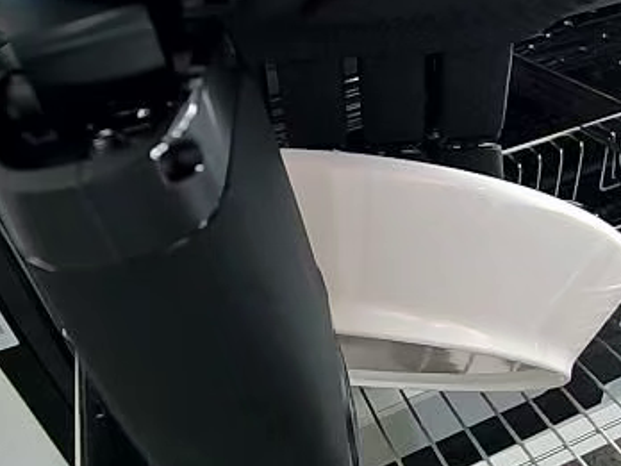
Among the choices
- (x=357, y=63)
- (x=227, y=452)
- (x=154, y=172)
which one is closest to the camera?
(x=154, y=172)

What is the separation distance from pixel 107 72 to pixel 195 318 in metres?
0.029

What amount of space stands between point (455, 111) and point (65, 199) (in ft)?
0.289

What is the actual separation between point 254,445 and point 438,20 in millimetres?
63

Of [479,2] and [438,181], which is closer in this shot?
[479,2]

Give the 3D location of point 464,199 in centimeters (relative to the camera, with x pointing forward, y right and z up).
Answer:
(10.4, 3.0, 0.7)

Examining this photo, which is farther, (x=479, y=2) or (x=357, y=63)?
(x=357, y=63)

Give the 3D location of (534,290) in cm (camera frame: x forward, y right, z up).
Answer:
(11.9, 4.9, -1.2)

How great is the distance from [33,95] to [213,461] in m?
0.056

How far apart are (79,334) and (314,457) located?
0.134ft

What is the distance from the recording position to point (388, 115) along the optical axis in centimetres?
11.8

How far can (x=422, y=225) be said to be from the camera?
0.104 metres

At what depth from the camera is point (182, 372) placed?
0.069m

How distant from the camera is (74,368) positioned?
1.102 feet

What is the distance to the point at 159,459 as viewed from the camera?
8.1 centimetres

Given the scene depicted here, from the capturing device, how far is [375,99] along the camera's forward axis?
116 millimetres

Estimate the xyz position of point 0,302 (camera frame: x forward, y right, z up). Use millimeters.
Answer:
(298, -167, -37)

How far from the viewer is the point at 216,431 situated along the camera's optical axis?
0.252 ft

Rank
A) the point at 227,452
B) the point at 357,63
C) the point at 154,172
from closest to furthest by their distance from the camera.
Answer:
1. the point at 154,172
2. the point at 227,452
3. the point at 357,63

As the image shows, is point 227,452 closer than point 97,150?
No

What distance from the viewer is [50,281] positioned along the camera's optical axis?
6.0 cm

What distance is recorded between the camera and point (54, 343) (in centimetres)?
32.2
